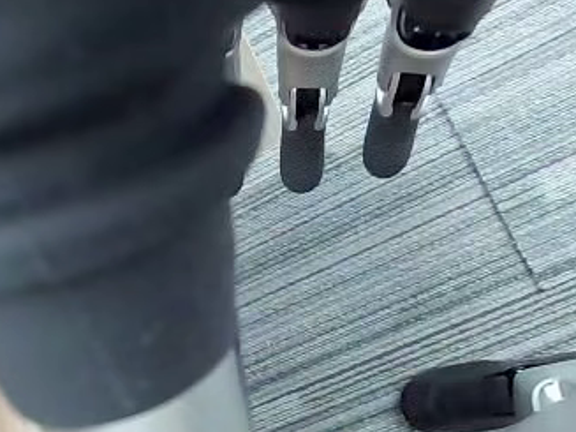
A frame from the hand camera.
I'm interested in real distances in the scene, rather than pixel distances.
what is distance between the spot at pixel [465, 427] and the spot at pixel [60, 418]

21.4 inches

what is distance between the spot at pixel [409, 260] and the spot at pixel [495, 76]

9.0 inches

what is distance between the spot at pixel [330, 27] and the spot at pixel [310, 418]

19.9 inches

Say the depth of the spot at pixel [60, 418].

2.2 inches

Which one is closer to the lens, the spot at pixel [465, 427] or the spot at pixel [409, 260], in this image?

The spot at pixel [465, 427]

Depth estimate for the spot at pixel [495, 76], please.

26.0 inches

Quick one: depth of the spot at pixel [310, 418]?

22.5 inches

